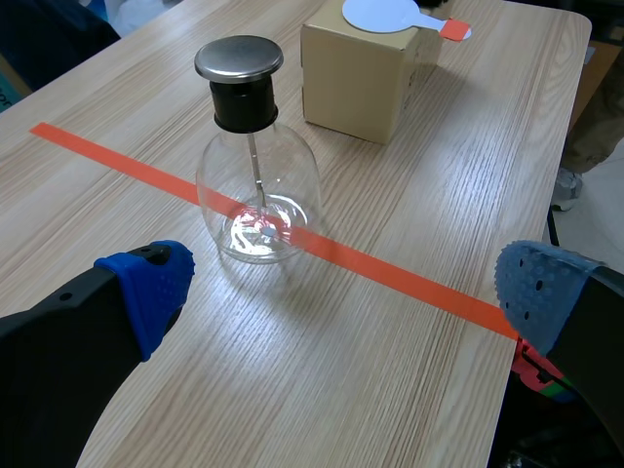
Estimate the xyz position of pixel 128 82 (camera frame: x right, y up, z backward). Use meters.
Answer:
(-0.232, 0.198, -0.471)

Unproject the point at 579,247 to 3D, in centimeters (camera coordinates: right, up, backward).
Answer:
(80.3, -1.5, -115.4)

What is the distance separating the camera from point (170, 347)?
27.3 cm

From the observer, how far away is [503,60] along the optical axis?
471 millimetres

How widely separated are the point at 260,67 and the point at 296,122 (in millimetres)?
214

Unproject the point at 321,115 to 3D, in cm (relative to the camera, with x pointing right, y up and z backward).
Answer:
(0.6, 13.2, -40.0)

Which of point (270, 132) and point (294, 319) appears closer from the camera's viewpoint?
point (270, 132)

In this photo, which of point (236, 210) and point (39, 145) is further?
point (39, 145)

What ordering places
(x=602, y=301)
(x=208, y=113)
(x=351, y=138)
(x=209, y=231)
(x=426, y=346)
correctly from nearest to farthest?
(x=602, y=301) < (x=426, y=346) < (x=209, y=231) < (x=351, y=138) < (x=208, y=113)

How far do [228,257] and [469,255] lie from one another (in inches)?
7.72

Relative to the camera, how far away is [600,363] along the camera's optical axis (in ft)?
0.255

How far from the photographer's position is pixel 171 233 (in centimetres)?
33.2

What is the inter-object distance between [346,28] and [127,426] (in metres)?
0.347

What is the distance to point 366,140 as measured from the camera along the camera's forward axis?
0.398 metres

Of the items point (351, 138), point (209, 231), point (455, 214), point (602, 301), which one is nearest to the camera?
point (602, 301)

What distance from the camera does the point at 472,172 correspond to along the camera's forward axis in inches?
14.33

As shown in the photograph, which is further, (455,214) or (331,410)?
(455,214)

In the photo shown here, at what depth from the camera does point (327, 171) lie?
1.220ft

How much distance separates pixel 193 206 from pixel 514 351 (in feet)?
0.933

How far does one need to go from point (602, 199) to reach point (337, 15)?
1.308 metres

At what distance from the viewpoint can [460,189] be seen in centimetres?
35.2

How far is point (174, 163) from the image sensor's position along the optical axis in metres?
0.384

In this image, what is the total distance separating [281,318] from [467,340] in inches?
5.26
